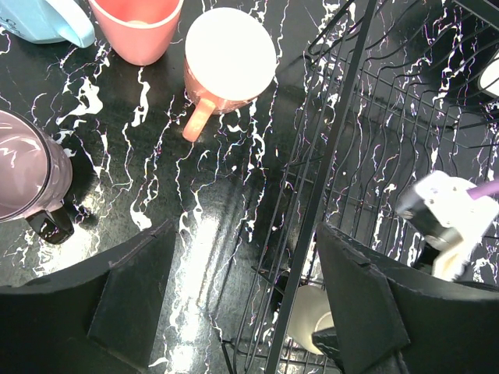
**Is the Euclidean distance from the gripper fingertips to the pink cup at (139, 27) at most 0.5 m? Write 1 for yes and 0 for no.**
1

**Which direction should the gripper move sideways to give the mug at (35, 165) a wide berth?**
Right.

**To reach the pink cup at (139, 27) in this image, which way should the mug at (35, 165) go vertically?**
Up.

